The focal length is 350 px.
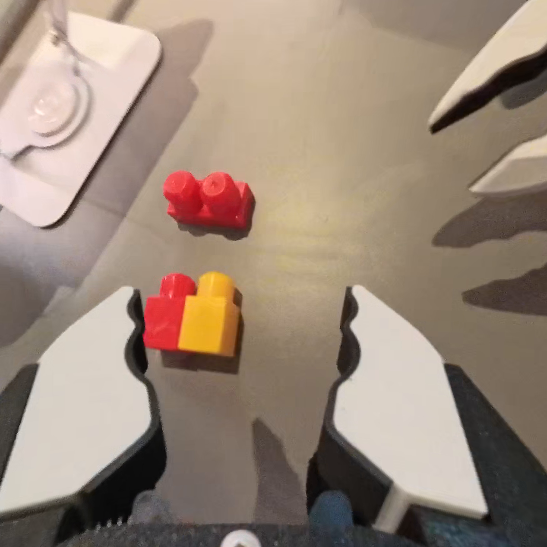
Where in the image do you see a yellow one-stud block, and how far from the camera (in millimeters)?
(208, 316), 234 millimeters

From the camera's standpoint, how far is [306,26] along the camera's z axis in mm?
331

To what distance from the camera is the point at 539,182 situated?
159 millimetres

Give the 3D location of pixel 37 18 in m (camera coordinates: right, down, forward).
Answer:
(-0.287, -0.301, 0.433)

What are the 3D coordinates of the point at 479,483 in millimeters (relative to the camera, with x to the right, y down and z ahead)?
(36, 38, 61)

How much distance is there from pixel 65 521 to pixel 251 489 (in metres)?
0.202

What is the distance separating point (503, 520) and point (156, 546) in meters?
0.055

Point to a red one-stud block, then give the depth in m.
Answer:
(164, 316), 0.241 m

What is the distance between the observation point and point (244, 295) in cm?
26.7

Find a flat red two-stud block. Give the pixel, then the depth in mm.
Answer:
[211,200], 255 mm

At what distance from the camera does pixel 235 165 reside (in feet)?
1.003

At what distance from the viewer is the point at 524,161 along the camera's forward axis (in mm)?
158

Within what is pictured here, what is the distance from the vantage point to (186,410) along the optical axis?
248 mm

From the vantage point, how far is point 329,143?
291mm

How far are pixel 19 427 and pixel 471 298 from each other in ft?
0.803

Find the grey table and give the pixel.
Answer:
[303,121]

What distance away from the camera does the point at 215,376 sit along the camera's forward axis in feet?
0.824

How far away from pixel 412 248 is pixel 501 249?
5.2 centimetres
